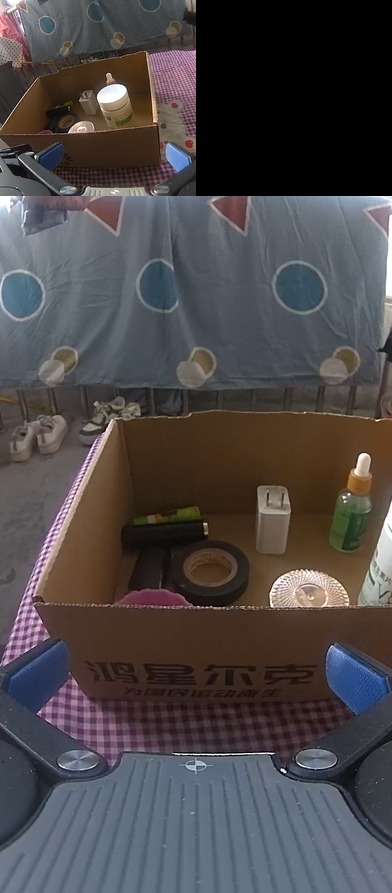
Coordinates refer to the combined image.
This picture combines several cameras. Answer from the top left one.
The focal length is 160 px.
Quick check: how far is the open cardboard box at (112,148) from the white pill bottle at (116,105), in inches?
2.6 in
Looking at this photo, what's the depth of the white pill bottle at (116,105), in inches?
9.6 in
Of the two, the open cardboard box at (112,148) and the white plug adapter at (88,102), which one is farther back?
The white plug adapter
distance from the white plug adapter at (88,102) to the point at (50,113), in inches?
5.1 in
Taking depth into account, what's the distance between the point at (53,25) and the point at (190,82), in inches?
58.9 in
Determine whether the point at (190,82) is positioned at a distance of less than 6 in from the camera. (Y/N)
N
Ranking the point at (163,170) and the point at (41,24) by distance from the camera, which comes out farther?
The point at (41,24)
Where along the depth axis is the point at (53,25), counting from the camera, in inches?
58.7 in
